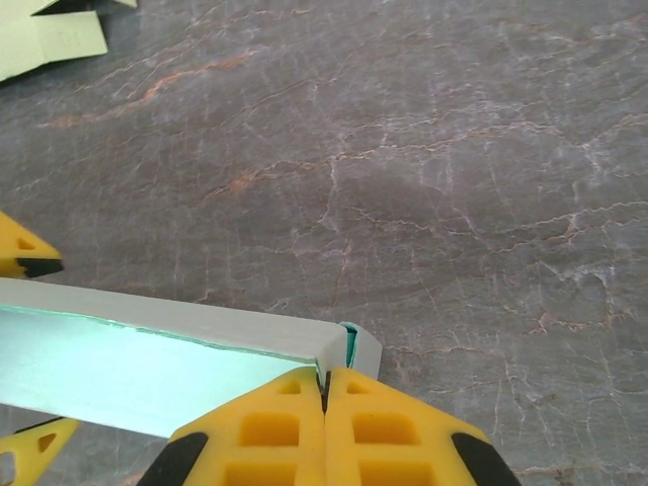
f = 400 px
Given 10cm, is pixel column 435, row 271 nearer the camera than that? no
How far is pixel column 56, row 23 from pixel column 435, row 271? Round it. roughly 34cm
Along the viewing direction, how far away is pixel column 502, row 142? Round it. roughly 23cm
Pixel column 160, row 110 is less than 20cm from camera, true? no
Compute the norm of the vector from pixel column 160, row 110 to pixel column 386, row 43. Round it. roughly 17cm
Verify: pixel column 56, row 23 has smaller depth from the camera than pixel column 392, row 86. no
